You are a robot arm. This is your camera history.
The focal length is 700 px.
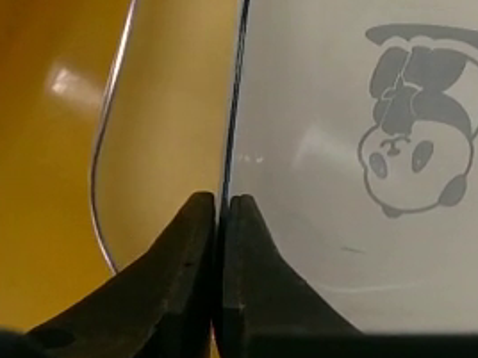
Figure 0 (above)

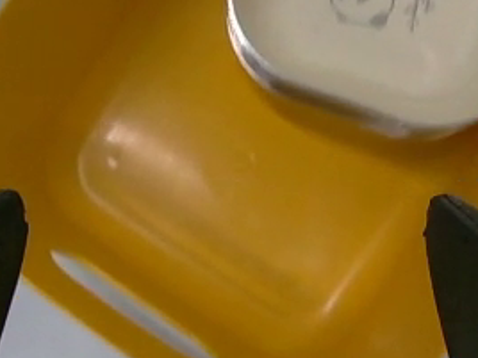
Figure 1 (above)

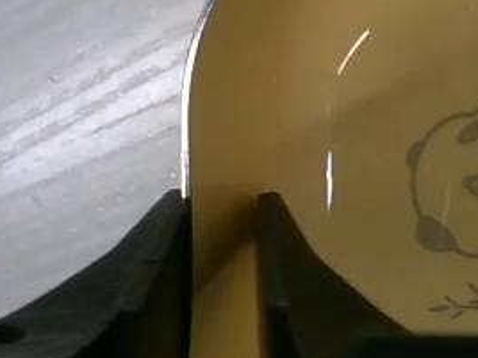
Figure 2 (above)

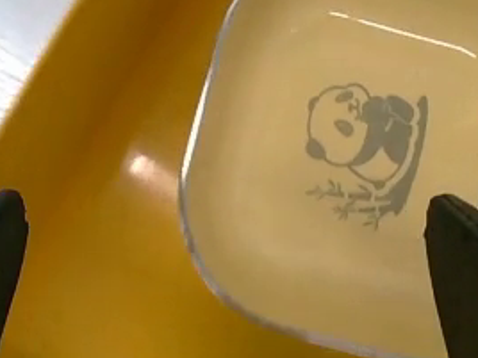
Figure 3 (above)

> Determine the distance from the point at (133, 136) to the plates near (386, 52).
From the point at (133, 136) to the plates near (386, 52) it is 0.117 m.
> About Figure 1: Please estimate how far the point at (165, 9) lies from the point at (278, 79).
The straight-line distance between the point at (165, 9) and the point at (278, 79) is 0.090 m.
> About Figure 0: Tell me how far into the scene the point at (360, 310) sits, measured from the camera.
The camera depth at the point at (360, 310) is 0.177 m.
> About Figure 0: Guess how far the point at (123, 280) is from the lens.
The point at (123, 280) has a depth from the camera of 0.096 m.
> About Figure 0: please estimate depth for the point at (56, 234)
The camera depth at the point at (56, 234) is 0.264 m.
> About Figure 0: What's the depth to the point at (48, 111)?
The distance from the camera to the point at (48, 111) is 0.256 m.
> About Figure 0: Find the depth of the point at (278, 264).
The point at (278, 264) sits 0.102 m from the camera.
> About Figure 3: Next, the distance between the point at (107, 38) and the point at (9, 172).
The Euclidean distance from the point at (107, 38) to the point at (9, 172) measures 0.059 m.
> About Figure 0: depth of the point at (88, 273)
The camera sees the point at (88, 273) at a depth of 0.269 m.
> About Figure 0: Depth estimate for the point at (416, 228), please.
The photo places the point at (416, 228) at a depth of 0.178 m.
